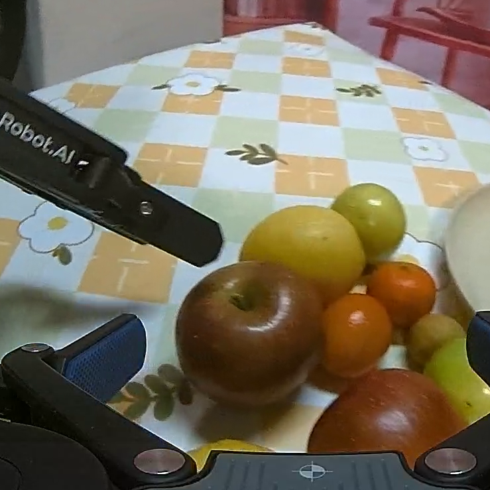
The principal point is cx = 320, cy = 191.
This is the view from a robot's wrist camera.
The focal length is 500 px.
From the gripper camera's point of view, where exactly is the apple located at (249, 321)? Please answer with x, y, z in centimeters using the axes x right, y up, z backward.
(-2.2, -4.7, -18.7)
